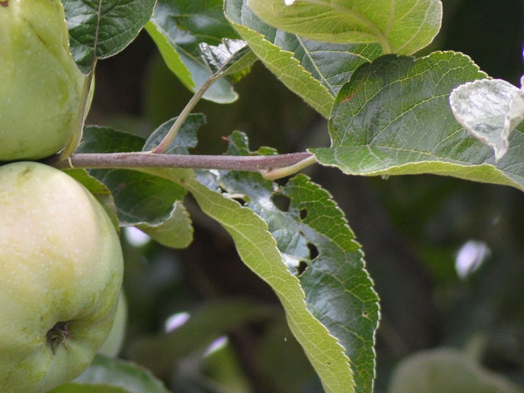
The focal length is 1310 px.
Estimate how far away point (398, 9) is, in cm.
40.9
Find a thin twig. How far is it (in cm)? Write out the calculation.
Position in the image: (187, 162)
Opposite edges: (50, 164), (313, 162)
Apparent size = √((313 − 50)² + (164 − 162)²) = 263 px
Physical size ≈ 8.6 cm
Distance from the camera = focal length × physical size ÷ apparent size = 1310 × 8.6 ÷ 263 = 42.8 cm
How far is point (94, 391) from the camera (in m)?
0.574
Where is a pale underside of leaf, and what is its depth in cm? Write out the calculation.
Position in the image: (360, 3)
Opposite edges: (247, 4), (441, 1)
Apparent size = √((441 − 247)² + (4 − 1)²) = 194 px
Physical size ≈ 6.0 cm
Distance from the camera = focal length × physical size ÷ apparent size = 1310 × 6.0 ÷ 194 = 40.5 cm
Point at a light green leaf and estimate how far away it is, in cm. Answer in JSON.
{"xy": [317, 262], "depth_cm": 45.8}
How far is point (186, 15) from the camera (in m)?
0.500
